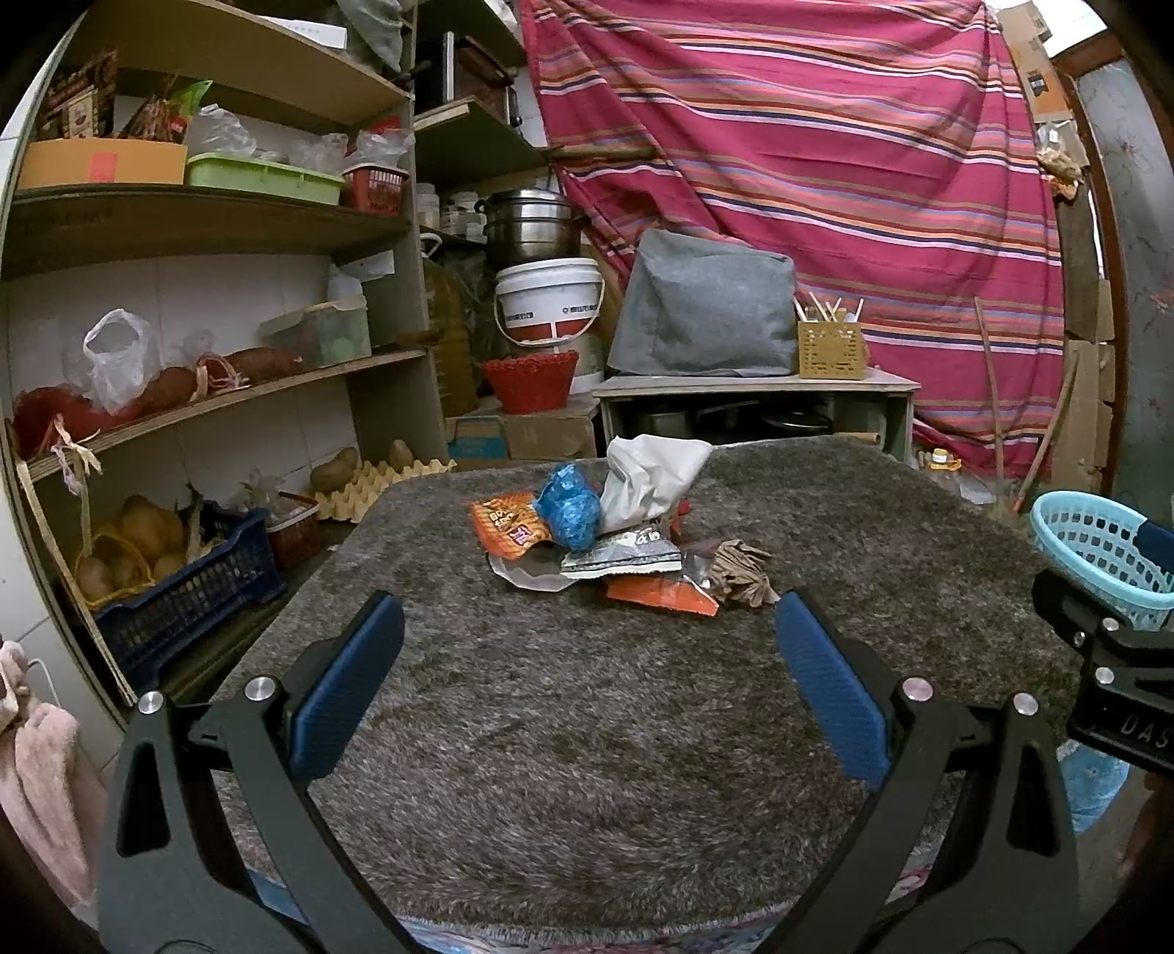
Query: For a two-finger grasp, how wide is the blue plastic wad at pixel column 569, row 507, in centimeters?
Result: 4.2 centimeters.
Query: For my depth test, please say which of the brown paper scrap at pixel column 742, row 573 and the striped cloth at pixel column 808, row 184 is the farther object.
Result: The striped cloth.
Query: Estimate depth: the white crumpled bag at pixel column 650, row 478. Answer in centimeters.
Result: 33.9 centimeters.
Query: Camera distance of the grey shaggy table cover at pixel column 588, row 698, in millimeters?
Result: 246 millimeters.
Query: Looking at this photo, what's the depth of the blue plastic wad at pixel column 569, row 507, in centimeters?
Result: 32.0 centimeters.
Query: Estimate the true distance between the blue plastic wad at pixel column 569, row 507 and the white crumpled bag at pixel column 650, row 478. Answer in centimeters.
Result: 6.6 centimeters.
